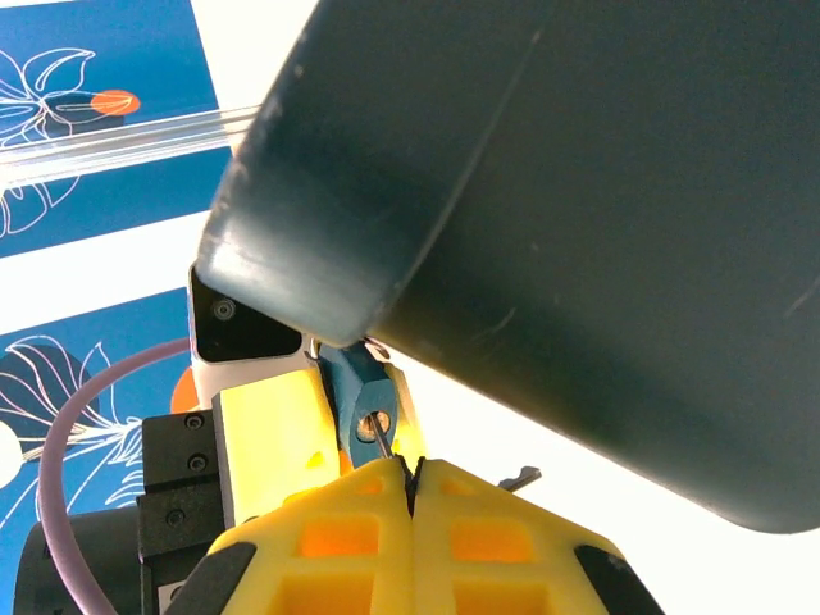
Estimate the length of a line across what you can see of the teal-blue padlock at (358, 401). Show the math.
True size ≈ 1.5 cm
Endpoints: (333, 408), (395, 392)
Size in the image = sqrt((395 - 333)^2 + (408 - 392)^2) = 64 px
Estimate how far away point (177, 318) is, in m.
0.753
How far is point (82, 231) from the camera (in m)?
0.742
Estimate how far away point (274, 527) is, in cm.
6.7
